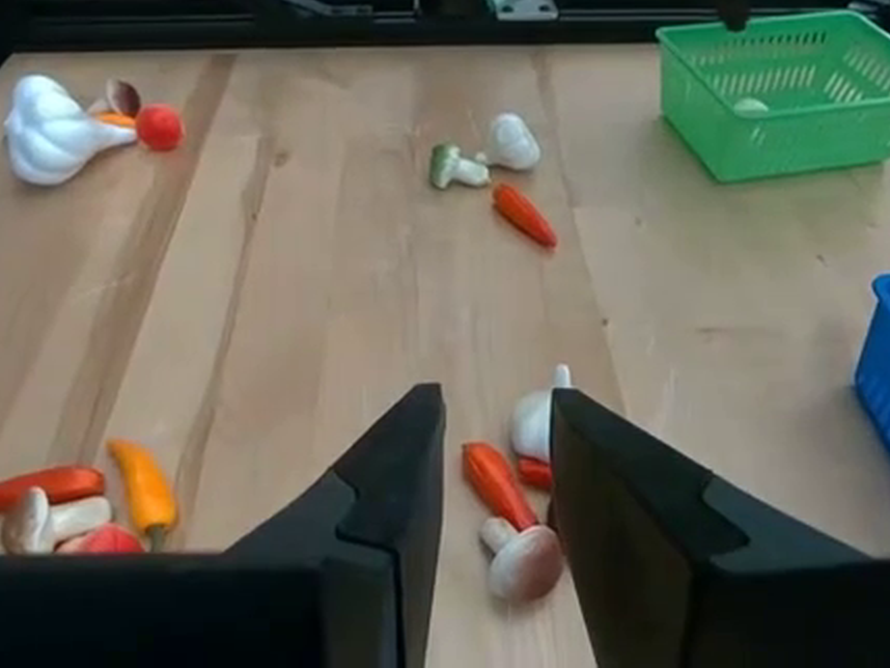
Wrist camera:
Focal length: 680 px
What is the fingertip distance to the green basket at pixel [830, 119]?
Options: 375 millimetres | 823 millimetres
375 millimetres
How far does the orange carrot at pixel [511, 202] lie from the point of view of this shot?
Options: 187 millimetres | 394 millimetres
394 millimetres
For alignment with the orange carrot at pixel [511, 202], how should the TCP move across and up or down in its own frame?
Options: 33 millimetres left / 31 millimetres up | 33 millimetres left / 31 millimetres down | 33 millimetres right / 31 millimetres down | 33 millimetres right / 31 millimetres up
33 millimetres right / 31 millimetres down
